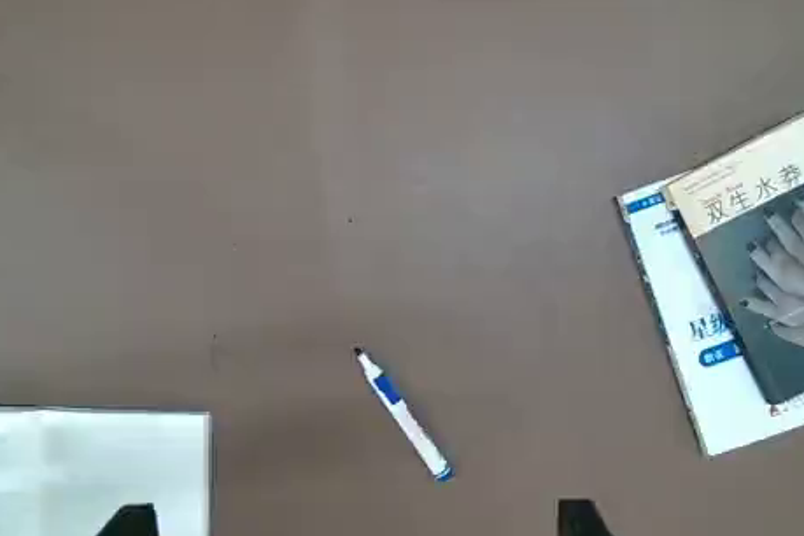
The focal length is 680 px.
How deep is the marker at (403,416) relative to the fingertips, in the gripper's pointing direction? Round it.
Looks like 42 cm.
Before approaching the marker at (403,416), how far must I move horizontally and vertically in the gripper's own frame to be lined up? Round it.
It's 1 cm right and 12 cm down in the gripper's frame.
